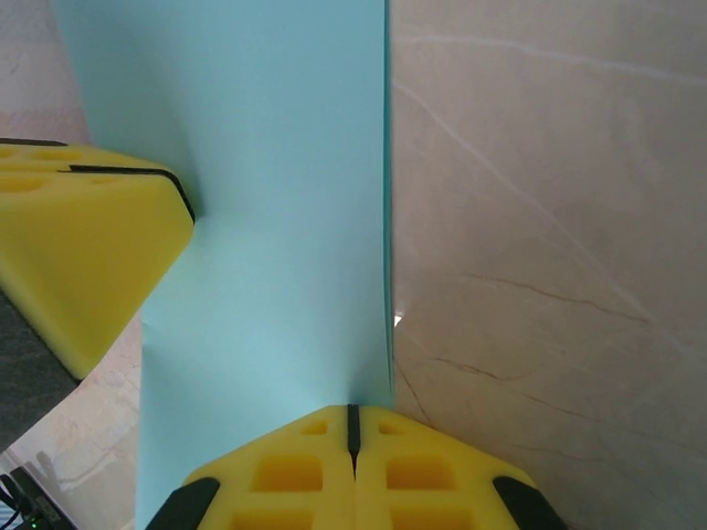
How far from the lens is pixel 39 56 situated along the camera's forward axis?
127 mm

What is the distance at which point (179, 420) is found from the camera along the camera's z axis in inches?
6.05

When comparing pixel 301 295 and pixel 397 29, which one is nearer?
pixel 397 29

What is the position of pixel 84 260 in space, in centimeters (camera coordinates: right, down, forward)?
(-4.7, -0.1, 7.7)

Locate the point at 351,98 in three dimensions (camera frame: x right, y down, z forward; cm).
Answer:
(0.1, -2.6, 6.8)

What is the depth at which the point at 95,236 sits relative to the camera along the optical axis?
0.258ft

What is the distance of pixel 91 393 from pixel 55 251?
17.1cm

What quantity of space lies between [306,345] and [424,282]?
0.117ft

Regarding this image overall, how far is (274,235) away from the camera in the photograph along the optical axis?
90 mm

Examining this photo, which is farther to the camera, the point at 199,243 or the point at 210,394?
the point at 210,394

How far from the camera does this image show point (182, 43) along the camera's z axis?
0.087 metres

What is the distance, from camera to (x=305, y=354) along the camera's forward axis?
97 mm

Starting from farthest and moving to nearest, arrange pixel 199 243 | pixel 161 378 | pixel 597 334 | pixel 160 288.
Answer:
pixel 161 378
pixel 160 288
pixel 199 243
pixel 597 334

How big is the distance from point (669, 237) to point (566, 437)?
3.4 cm

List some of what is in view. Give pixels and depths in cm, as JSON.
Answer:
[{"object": "sheet", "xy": [266, 221], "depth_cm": 9.0}]

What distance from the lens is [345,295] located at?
3.30 inches

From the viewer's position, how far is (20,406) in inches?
3.05

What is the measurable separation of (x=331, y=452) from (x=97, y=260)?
0.054 metres
